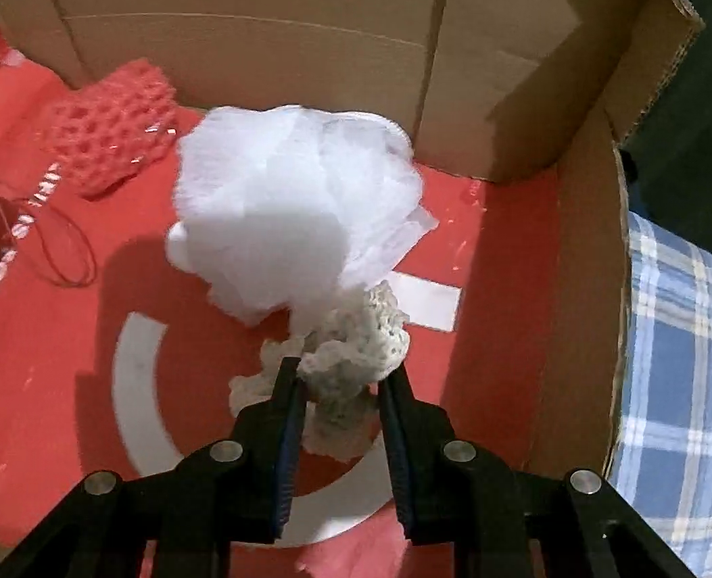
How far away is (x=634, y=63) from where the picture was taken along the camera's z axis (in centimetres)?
10.1

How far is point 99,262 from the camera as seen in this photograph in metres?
0.174

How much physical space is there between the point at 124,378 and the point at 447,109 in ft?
0.590

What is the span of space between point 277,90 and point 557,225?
143 mm

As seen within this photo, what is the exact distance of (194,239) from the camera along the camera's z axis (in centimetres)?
13.6

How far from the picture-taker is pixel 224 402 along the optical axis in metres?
0.156

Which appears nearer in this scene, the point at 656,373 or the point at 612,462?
the point at 612,462

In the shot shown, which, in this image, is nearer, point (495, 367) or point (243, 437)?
point (243, 437)

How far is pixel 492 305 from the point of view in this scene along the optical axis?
17.1 cm

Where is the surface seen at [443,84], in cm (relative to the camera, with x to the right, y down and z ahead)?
(3.7, -8.3, 15.4)

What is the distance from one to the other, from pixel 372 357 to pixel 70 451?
14.4 cm

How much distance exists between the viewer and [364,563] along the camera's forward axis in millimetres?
135

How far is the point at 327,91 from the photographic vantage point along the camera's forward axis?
0.583 ft

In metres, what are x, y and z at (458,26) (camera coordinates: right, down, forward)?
(0.038, -0.094, 0.126)

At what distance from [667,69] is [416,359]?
0.465 ft

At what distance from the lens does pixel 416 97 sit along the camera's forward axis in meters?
0.165

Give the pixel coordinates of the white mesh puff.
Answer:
(289, 211)
